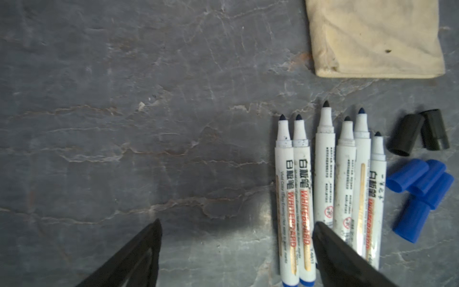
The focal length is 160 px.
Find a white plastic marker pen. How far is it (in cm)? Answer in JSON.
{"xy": [284, 150], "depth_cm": 12.1}
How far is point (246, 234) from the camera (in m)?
0.128
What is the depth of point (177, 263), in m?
0.119
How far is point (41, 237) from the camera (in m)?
0.104
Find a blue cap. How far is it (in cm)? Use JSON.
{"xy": [400, 179], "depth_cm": 13.8}
